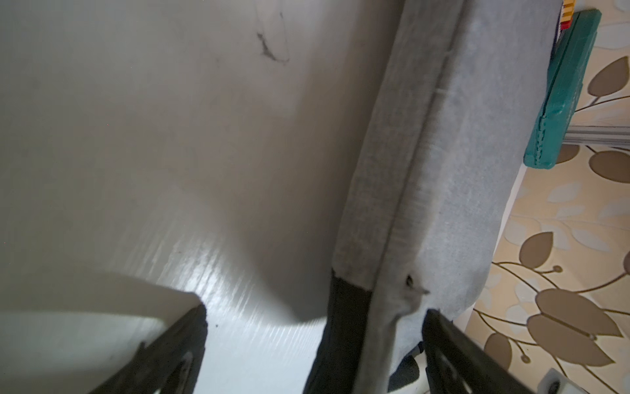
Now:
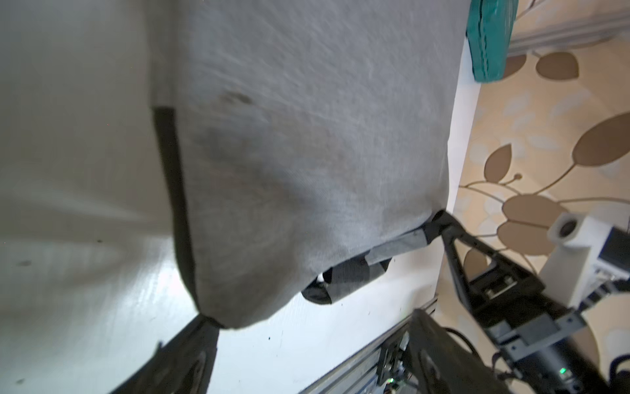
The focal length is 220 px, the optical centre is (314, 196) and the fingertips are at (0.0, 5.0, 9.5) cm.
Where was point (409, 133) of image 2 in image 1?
[477, 238]
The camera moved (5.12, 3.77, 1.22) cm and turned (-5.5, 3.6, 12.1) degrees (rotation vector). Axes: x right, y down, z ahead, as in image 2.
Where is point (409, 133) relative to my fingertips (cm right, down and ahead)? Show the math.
Same point in image 1: (477, 238)
Lens distortion: small, but non-square pixels can throw off triangulation
Estimated depth: about 17.7 cm
Right of the camera: about 7.6 cm
Down from the camera: about -4.7 cm
From the fingertips = (right, down, depth) - fingertips = (7.6, -4.7, 17.7) - (0.0, 5.0, 9.5) = (7.6, -9.7, 8.2) cm
If I closed now, would that point be between the fingertips? no
